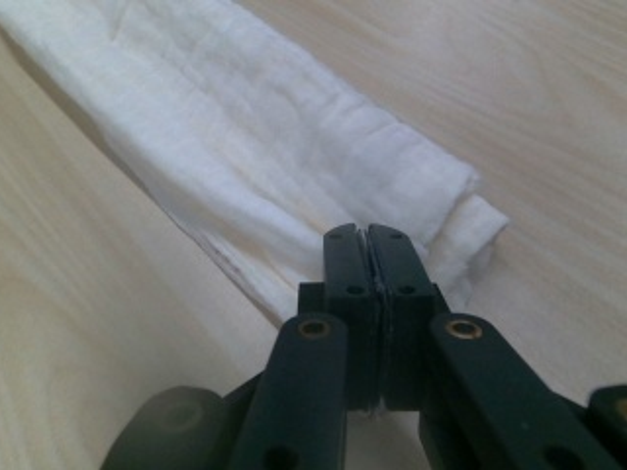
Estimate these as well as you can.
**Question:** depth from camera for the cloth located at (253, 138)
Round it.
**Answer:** The distance from the camera to the cloth located at (253, 138) is 14 cm.

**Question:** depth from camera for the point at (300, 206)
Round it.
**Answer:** The distance from the camera to the point at (300, 206) is 12 cm.

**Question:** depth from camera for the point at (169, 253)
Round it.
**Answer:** The distance from the camera to the point at (169, 253) is 13 cm.

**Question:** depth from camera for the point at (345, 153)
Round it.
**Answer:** The distance from the camera to the point at (345, 153) is 12 cm.

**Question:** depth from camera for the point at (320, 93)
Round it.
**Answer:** The distance from the camera to the point at (320, 93) is 14 cm.

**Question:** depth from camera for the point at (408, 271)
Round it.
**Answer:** The distance from the camera to the point at (408, 271) is 8 cm.

